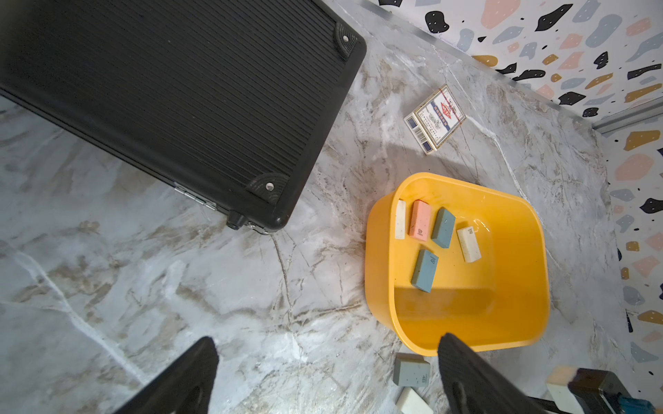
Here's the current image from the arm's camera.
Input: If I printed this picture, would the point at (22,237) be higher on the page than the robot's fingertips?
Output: yes
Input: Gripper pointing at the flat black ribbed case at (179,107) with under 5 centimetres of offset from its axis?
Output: no
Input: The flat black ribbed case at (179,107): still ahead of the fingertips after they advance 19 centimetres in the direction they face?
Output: no
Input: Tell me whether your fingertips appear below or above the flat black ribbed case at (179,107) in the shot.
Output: below
